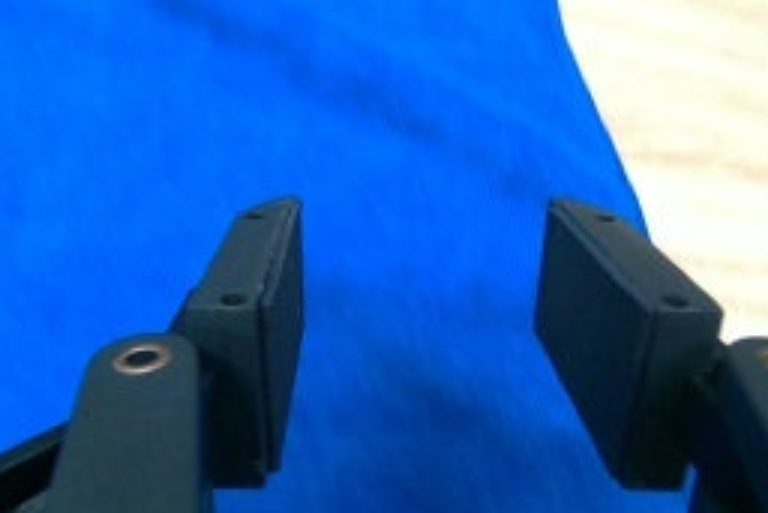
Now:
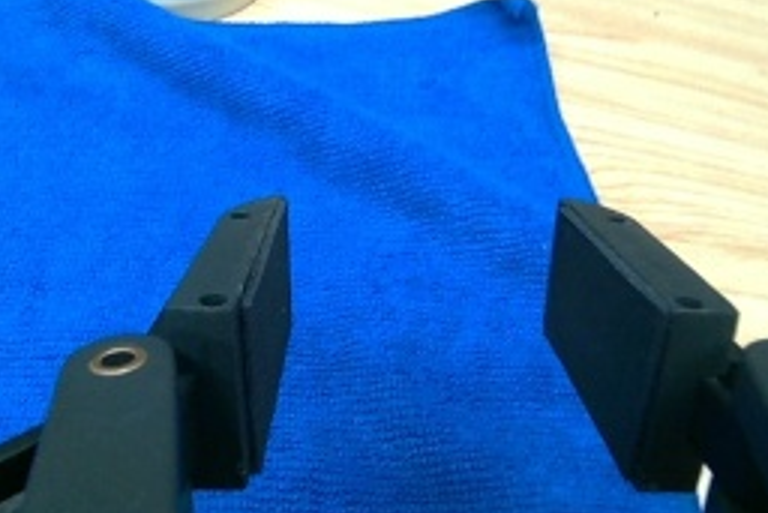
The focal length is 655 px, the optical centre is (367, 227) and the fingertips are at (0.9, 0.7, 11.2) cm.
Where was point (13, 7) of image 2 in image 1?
out of view
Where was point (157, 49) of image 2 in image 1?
out of view
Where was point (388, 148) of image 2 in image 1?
[386, 74]
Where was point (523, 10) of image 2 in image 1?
out of view
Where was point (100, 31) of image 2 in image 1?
out of view
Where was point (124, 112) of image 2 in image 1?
[105, 37]
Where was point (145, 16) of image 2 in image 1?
out of view
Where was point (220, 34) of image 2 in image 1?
out of view
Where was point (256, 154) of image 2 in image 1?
[248, 81]
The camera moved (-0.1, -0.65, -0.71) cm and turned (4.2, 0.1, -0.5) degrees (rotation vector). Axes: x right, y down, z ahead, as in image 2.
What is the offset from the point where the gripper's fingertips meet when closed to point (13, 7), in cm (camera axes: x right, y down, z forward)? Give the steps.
In image 1: out of view, so can't triangulate
Estimated depth: about 22.8 cm
Right of the camera: about -12.5 cm
Down from the camera: about -7.7 cm
From the fingertips = (right, down, depth) - fingertips = (-12.5, -7.7, 22.8) - (0.9, 0.7, 11.2) = (-13.4, -8.4, 11.6) cm
Would closing now pinch that exact spot? no
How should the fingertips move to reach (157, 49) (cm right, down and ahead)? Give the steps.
In image 1: out of view, so can't triangulate
Estimated depth: about 21.2 cm
Right of the camera = (x - centre x) * depth / focal length = (157 - 367) * 21.2 / 655 = -6.8 cm
Down from the camera = (y - centre y) * depth / focal length = (49 - 227) * 21.2 / 655 = -5.8 cm
From the fingertips = (right, down, depth) - fingertips = (-6.8, -5.8, 21.2) - (0.9, 0.7, 11.2) = (-7.7, -6.5, 10.0) cm
Would closing now pinch that exact spot? no
